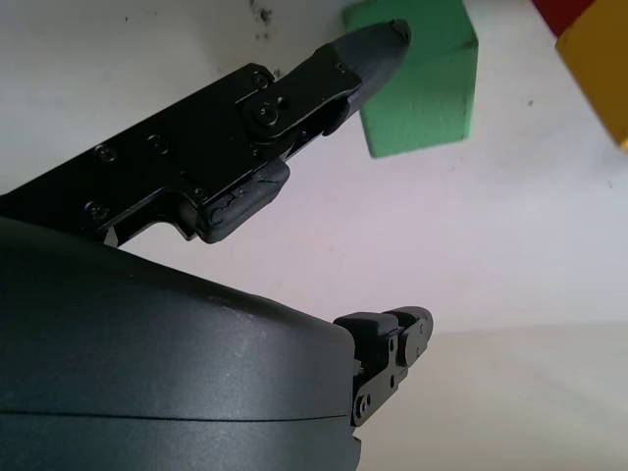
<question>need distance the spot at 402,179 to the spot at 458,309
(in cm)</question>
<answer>29 cm.</answer>
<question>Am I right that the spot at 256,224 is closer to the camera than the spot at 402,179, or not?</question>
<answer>No.</answer>
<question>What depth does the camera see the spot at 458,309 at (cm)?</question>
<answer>50 cm.</answer>
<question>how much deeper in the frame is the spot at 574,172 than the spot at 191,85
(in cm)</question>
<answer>7 cm.</answer>
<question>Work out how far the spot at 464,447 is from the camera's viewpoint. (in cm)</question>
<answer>54 cm.</answer>
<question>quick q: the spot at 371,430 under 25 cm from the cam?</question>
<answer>No.</answer>
